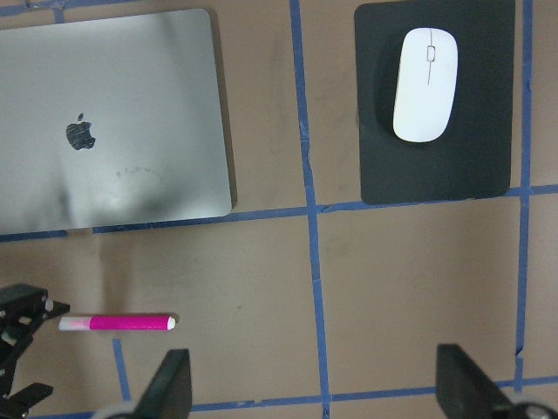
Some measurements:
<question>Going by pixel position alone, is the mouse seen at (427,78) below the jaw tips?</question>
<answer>no</answer>
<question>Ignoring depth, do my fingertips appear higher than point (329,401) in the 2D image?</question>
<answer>yes</answer>
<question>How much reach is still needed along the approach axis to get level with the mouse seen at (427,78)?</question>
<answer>roughly 26 cm</answer>
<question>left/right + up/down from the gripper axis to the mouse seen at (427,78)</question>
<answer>right by 13 cm, up by 17 cm</answer>
